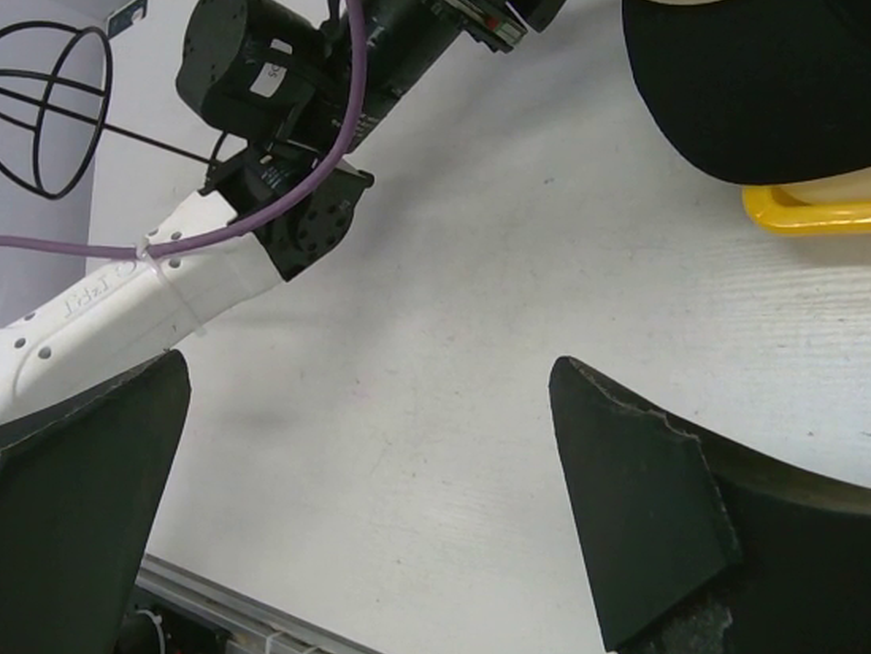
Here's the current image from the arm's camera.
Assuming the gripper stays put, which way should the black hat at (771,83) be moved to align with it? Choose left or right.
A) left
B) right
A) left

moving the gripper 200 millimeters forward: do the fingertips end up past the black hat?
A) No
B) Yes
B) Yes

